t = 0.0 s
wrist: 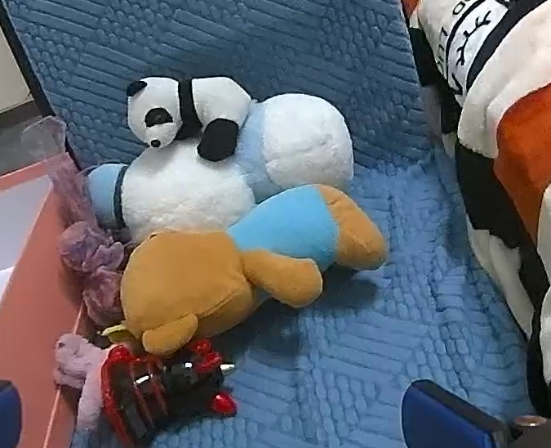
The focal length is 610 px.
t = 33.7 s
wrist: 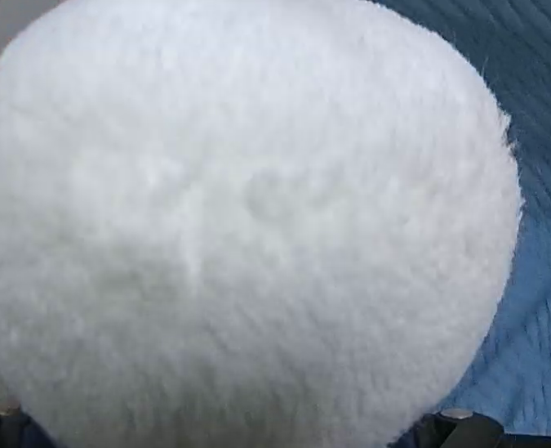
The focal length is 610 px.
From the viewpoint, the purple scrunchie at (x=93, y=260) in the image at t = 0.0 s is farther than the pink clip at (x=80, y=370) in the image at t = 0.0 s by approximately 7.1 cm.
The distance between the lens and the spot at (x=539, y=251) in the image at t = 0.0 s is 32.5 cm.
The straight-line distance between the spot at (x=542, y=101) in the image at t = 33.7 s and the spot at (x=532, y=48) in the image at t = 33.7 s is 3.5 cm.
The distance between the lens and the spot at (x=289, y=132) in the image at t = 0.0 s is 45.8 cm.
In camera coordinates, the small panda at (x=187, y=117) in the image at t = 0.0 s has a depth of 48.0 cm.
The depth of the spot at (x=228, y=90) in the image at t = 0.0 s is 48.0 cm.
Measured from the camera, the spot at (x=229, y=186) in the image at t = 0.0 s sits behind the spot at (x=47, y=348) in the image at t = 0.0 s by 7.0 cm.
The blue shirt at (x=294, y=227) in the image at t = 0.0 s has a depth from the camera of 40.5 cm.
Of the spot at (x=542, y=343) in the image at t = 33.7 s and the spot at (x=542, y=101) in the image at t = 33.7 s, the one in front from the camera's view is the spot at (x=542, y=101) in the image at t = 33.7 s.
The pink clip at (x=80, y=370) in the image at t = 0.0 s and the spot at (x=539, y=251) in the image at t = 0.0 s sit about 30.4 cm from each other.
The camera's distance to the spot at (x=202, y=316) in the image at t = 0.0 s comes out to 38.8 cm.
